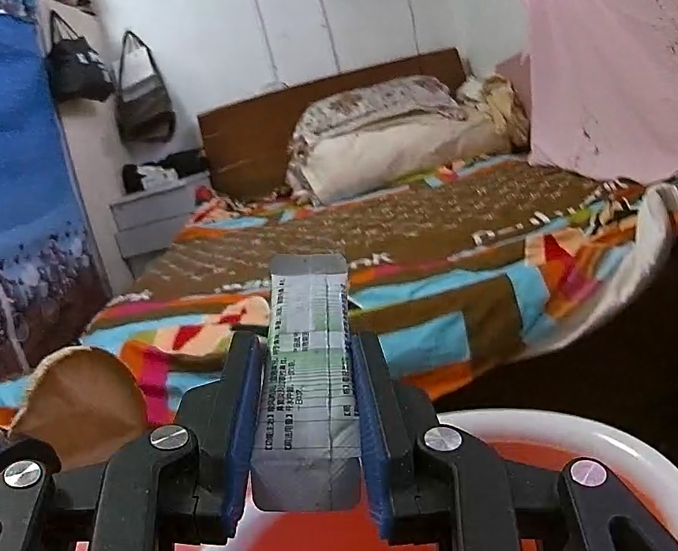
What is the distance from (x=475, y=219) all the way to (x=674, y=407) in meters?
0.665

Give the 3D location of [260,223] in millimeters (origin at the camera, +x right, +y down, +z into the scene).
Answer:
(-301, -198, 1852)

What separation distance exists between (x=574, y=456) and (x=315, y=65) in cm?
247.4

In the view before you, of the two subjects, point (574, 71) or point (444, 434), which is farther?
point (574, 71)

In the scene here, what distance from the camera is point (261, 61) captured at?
2.394m

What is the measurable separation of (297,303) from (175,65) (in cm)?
268.3

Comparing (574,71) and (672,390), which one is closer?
(672,390)

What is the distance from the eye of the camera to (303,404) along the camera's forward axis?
0.345 feet

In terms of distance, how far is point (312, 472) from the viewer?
9.6cm

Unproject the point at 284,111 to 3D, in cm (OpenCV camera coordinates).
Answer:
(-27.1, -82.9, 236.1)

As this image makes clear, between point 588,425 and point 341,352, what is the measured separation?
239mm

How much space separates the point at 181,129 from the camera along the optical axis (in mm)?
2485

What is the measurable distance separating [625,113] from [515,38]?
2.701ft

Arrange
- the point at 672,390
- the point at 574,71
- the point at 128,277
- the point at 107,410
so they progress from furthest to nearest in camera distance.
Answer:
the point at 128,277 > the point at 574,71 > the point at 672,390 > the point at 107,410

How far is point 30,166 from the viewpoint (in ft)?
4.765

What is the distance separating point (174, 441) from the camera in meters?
0.077

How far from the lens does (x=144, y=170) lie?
2187 mm

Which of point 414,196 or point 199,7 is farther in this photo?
point 199,7

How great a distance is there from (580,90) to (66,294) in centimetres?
184.9

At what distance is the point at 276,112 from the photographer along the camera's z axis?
2.365 m

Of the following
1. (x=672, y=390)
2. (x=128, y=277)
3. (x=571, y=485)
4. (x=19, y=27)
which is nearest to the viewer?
(x=571, y=485)

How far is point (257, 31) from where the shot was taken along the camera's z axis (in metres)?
2.342

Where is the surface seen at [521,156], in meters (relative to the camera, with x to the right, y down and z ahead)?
(0.706, -0.437, 1.735)
